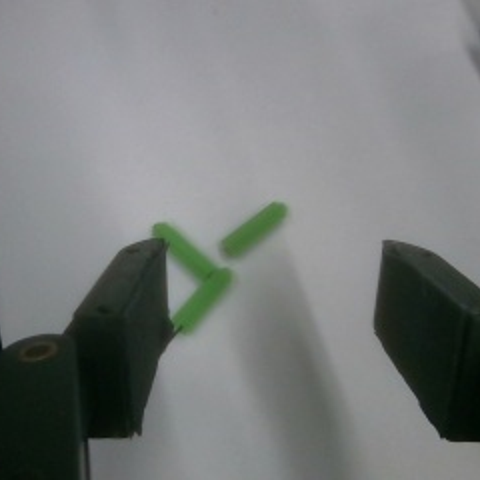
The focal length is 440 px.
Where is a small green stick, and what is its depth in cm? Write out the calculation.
Position in the image: (259, 225)
Endpoints: (224, 252), (285, 207)
Apparent span = sqrt((285 - 224)**2 + (252 - 207)**2) = 76 px
Physical span ~ 2.6 cm
Distance = focal length * physical span / apparent span = 440 * 2.6 / 76 = 15.1 cm
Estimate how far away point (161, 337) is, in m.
0.093
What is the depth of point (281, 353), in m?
0.140
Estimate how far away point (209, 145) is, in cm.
16.0
